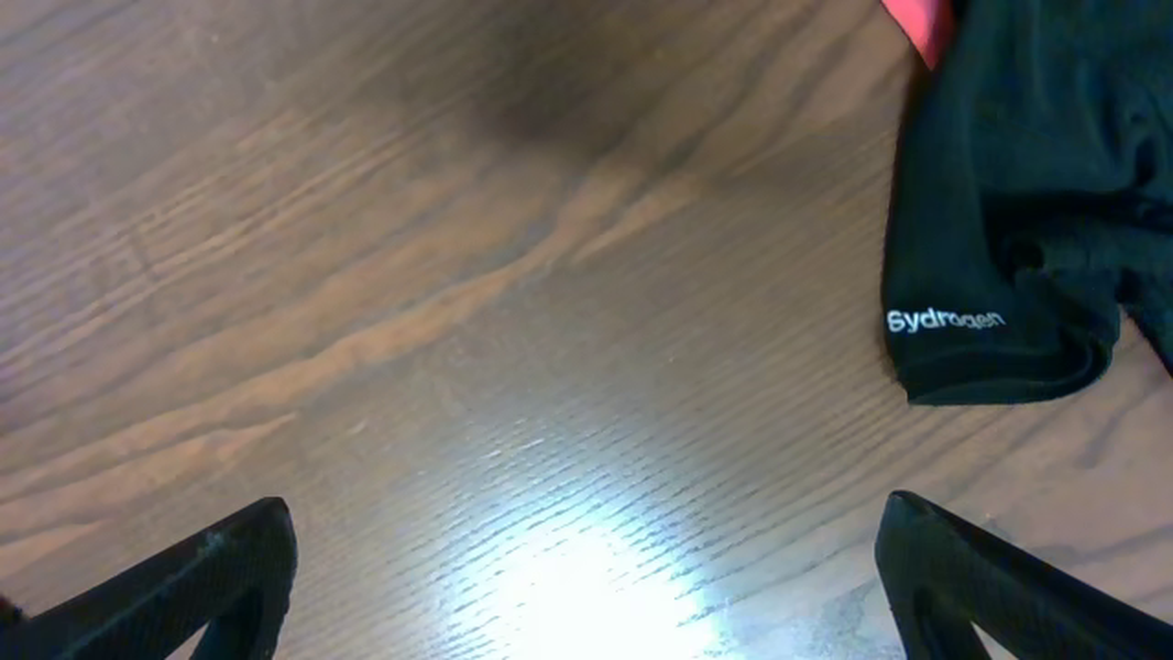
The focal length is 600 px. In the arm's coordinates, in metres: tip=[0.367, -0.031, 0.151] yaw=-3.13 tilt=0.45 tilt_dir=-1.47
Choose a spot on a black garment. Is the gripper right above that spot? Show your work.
Black garment: at (1027, 184)
Spot straight below the gripper: (599, 414)
Error right in the picture ≈ 0.173 m
Error up in the picture ≈ 0.095 m
Picture right, in the arm's axes = (cos(yaw), sin(yaw)) = (cos(-3.13), sin(-3.13)) = (-1.000, -0.012)
Picture up, in the arm's axes = (-sin(yaw), cos(yaw)) = (0.012, -1.000)
Move = error right × picture right + error up × picture up = 0.173 × (-1.000, -0.012) + 0.095 × (0.012, -1.000) = (-0.172, -0.097) m
Target = tip + move = (0.367, -0.031) + (-0.172, -0.097) = (0.195, -0.128) m
Length of the move = √((-0.172)² + (-0.097)²) = 0.197 m
Lined up (within 0.02 m)? 0.197 ≥ 0.02, so no
